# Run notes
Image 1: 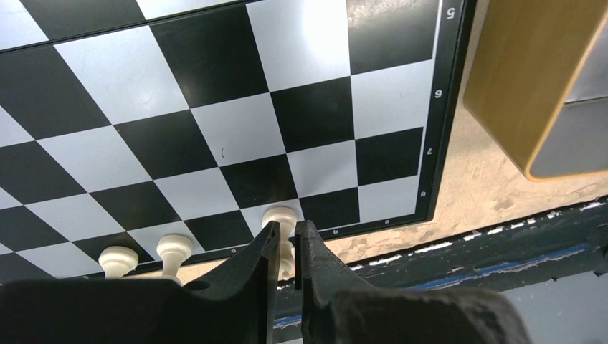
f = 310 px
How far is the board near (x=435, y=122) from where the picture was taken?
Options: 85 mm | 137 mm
137 mm
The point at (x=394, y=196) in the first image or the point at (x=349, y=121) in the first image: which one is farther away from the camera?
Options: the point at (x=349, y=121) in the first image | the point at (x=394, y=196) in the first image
the point at (x=394, y=196) in the first image
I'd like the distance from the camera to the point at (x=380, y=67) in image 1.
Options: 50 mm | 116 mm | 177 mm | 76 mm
116 mm
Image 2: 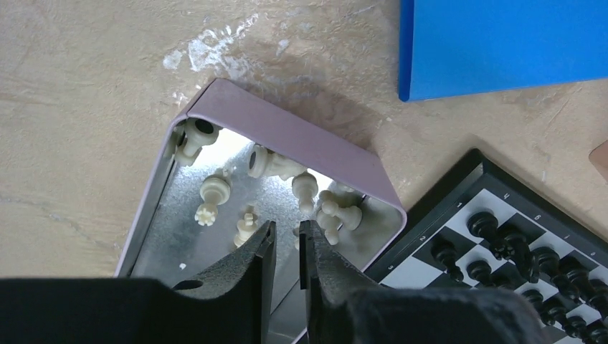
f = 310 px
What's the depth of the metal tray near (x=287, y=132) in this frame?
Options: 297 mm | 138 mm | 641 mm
138 mm
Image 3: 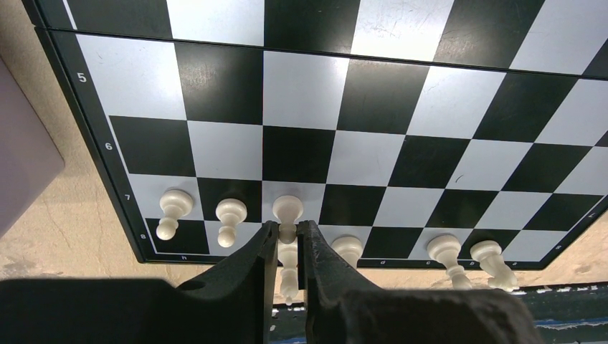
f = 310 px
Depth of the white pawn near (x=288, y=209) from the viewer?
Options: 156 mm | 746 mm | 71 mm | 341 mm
156 mm
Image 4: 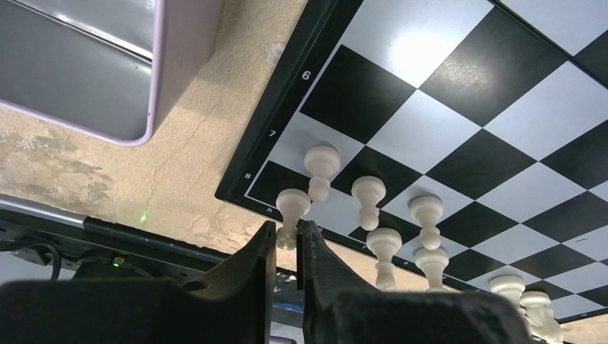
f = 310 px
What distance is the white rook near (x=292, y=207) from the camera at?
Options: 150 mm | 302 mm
150 mm
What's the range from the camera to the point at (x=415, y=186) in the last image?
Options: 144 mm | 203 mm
144 mm
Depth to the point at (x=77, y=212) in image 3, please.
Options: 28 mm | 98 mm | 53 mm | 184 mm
184 mm
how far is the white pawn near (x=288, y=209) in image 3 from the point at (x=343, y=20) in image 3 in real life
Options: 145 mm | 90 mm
90 mm
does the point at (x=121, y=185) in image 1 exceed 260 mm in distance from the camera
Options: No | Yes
No
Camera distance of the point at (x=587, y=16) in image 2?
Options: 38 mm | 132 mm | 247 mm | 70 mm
132 mm
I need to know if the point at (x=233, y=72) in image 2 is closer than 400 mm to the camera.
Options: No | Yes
Yes
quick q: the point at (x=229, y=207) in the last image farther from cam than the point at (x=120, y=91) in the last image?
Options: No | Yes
Yes
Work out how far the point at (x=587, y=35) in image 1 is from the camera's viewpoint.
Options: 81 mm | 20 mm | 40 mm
81 mm
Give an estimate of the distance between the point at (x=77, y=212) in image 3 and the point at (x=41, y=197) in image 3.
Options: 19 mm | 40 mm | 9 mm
19 mm
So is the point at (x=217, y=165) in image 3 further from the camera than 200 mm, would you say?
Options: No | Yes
No
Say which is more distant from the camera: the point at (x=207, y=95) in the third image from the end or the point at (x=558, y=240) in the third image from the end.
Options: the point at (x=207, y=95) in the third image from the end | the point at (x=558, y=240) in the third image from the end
the point at (x=558, y=240) in the third image from the end
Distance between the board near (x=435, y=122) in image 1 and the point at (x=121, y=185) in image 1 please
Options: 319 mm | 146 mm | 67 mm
146 mm
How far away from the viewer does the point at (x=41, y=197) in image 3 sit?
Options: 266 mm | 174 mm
174 mm
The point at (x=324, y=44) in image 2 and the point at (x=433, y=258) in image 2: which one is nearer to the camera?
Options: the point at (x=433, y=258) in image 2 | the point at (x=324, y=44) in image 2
the point at (x=324, y=44) in image 2
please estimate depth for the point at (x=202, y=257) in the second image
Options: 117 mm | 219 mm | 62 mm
219 mm
